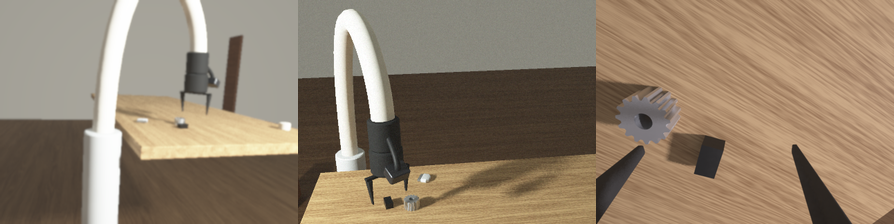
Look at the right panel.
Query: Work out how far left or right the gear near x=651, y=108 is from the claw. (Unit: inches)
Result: 2in to the left, approximately.
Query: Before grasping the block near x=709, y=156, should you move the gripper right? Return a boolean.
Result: False
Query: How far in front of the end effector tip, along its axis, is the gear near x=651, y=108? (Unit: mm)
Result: About 26mm.
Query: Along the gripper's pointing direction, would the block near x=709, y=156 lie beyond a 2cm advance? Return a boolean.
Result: True
